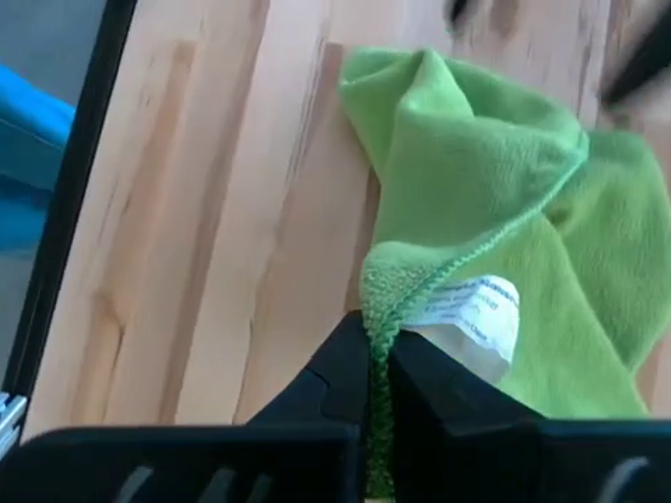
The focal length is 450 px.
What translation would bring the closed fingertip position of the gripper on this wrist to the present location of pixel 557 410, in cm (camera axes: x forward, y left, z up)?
(13.0, -10.9, -6.5)

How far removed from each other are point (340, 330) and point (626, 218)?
9.33 inches

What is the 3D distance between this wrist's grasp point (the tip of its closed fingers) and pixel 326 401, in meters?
0.047

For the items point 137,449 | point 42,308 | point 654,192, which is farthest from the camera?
point 42,308

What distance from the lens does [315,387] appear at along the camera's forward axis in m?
0.067

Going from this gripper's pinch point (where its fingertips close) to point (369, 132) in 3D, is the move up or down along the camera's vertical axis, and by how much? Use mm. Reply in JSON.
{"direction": "up", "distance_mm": 91}

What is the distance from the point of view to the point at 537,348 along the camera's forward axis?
9.57 inches

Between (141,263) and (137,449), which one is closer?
(137,449)

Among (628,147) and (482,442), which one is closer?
(482,442)

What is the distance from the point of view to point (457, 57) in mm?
296

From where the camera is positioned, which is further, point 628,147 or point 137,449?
point 628,147

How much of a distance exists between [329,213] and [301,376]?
221 mm

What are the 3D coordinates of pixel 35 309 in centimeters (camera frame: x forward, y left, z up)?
(29.1, 19.8, -3.8)

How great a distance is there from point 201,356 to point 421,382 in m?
0.236

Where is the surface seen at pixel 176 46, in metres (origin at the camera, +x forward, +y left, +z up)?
(0.310, 0.110, 0.142)

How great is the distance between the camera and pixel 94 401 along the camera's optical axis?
28.0 cm

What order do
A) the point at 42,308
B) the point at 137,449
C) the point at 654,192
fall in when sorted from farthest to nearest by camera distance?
1. the point at 42,308
2. the point at 654,192
3. the point at 137,449

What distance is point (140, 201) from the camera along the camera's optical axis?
296 mm

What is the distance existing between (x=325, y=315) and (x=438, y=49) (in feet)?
0.617

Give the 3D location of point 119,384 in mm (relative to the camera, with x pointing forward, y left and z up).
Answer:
(281, 137, -84)

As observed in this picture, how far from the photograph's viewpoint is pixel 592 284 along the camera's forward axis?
10.11 inches

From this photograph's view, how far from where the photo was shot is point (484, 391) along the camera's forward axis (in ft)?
0.218

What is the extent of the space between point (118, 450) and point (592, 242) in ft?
0.915

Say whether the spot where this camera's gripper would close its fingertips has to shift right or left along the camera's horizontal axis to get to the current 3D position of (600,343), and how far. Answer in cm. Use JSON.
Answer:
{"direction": "right", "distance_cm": 13.6}

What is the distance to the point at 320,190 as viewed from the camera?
0.950ft

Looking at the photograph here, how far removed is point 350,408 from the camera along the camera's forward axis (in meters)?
0.061

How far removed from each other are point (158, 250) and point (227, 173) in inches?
2.64
